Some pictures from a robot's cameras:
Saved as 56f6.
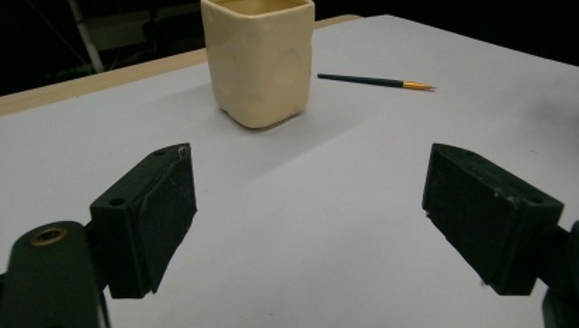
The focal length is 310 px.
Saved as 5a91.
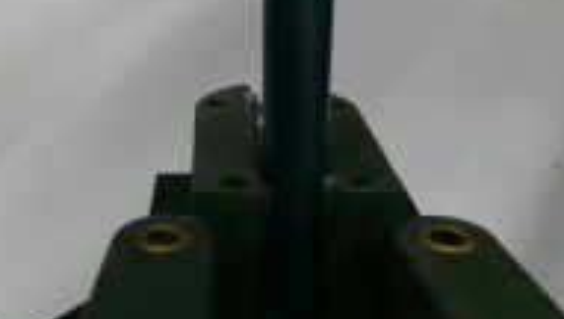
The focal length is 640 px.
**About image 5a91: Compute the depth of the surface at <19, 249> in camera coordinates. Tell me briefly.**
Depth: 17.0cm.

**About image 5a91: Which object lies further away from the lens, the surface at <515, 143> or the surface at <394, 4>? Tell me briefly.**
The surface at <394, 4>, I'd say.

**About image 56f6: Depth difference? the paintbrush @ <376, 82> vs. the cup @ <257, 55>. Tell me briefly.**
About 14.2cm further away.

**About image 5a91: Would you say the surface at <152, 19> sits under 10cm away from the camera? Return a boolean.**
false

